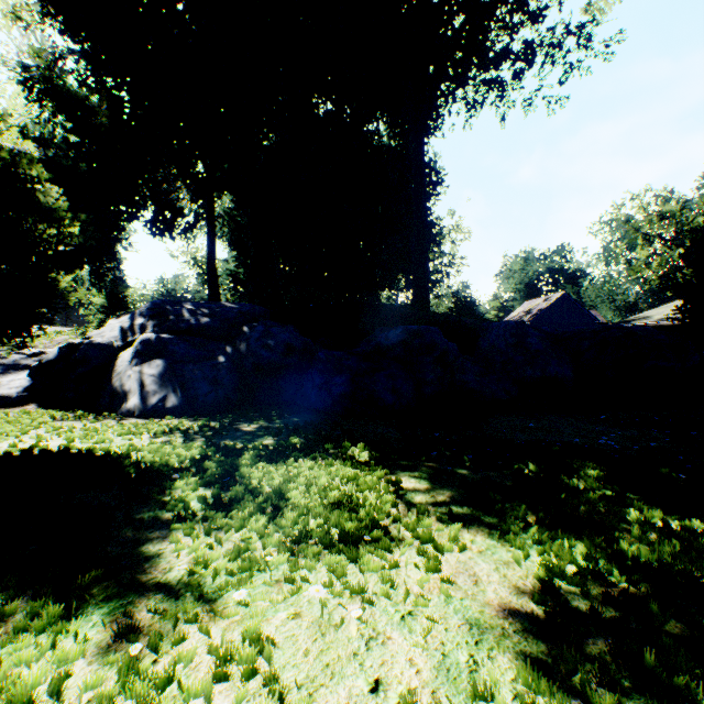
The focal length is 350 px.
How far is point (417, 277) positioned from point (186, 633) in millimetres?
14211

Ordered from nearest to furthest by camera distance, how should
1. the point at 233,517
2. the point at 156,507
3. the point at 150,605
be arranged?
the point at 150,605 → the point at 233,517 → the point at 156,507

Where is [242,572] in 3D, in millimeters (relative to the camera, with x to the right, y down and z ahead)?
(-680, 1369, 2186)

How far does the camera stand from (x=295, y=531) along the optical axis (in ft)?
8.93

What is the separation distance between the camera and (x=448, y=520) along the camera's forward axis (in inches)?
114

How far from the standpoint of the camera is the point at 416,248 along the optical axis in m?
14.8

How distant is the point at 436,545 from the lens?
2.44 meters

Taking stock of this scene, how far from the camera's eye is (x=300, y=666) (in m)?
1.49

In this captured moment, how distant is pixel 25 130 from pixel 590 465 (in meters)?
46.6

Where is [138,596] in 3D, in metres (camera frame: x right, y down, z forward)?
(-1.19, 1.36, 1.95)

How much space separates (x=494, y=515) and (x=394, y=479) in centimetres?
115

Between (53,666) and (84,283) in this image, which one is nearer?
(53,666)

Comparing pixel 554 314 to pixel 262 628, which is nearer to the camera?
pixel 262 628

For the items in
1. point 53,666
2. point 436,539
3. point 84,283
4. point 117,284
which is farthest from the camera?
point 117,284

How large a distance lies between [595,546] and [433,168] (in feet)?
120

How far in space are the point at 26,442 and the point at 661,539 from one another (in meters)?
7.68

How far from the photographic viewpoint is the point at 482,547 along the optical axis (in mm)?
2506

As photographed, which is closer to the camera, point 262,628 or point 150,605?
point 262,628

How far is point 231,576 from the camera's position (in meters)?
2.14

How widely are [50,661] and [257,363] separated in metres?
7.27

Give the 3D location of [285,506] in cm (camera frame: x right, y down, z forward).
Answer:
(-59, 138, 314)

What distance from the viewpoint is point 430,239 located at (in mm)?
42750

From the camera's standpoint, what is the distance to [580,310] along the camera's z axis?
175 feet
